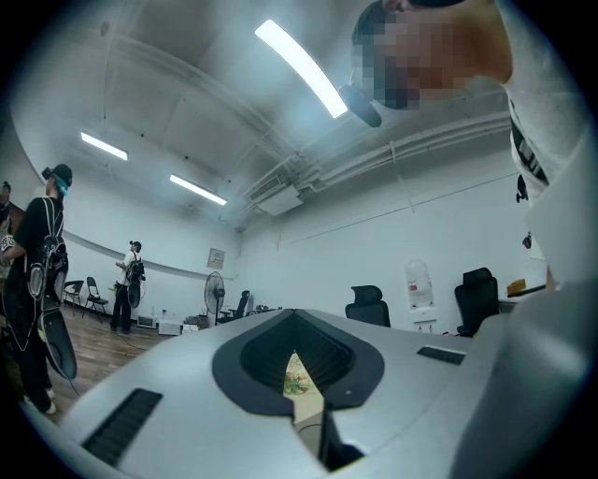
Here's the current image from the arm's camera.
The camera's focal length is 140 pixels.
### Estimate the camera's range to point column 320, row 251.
~253 centimeters.

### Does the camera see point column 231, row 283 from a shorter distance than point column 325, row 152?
No.

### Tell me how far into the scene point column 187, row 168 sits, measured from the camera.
~250 centimeters.

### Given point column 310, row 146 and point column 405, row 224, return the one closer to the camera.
Point column 405, row 224.

